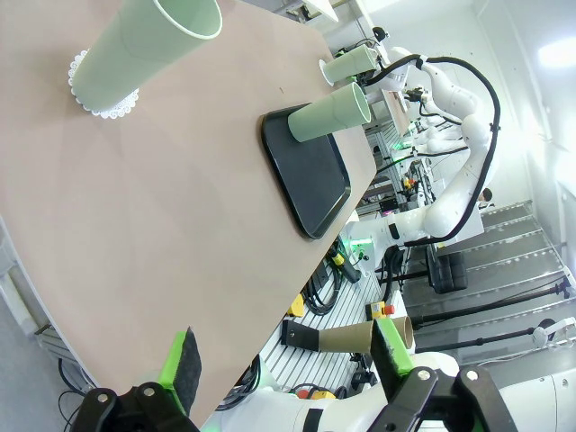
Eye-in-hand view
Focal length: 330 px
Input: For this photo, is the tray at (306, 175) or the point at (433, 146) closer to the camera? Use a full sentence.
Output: Depth-wise, of the tray at (306, 175) and the point at (433, 146), the nearer is the tray at (306, 175).
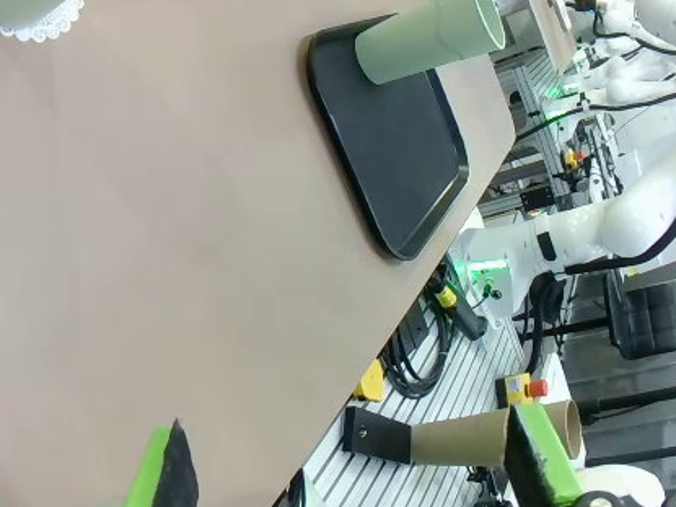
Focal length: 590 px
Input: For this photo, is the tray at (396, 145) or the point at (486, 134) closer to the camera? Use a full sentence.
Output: Depth-wise, of the tray at (396, 145) and the point at (486, 134), the nearer is the tray at (396, 145).
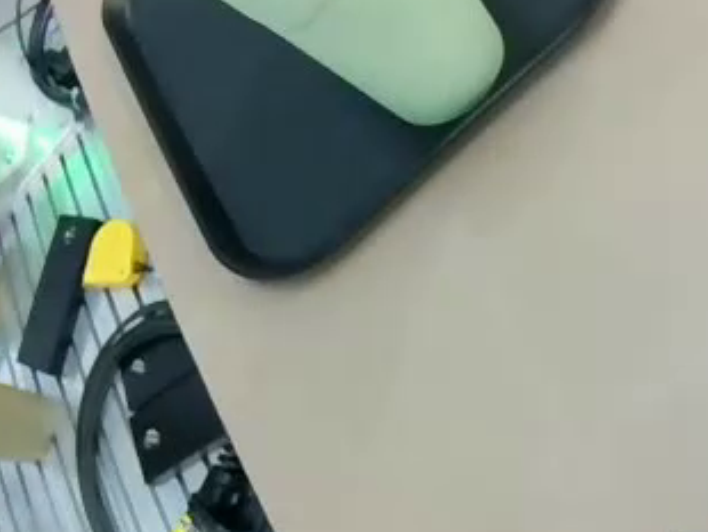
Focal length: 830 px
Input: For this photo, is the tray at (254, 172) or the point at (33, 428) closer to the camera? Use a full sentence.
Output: Depth-wise, of the tray at (254, 172) and the point at (33, 428), the nearer is the tray at (254, 172).
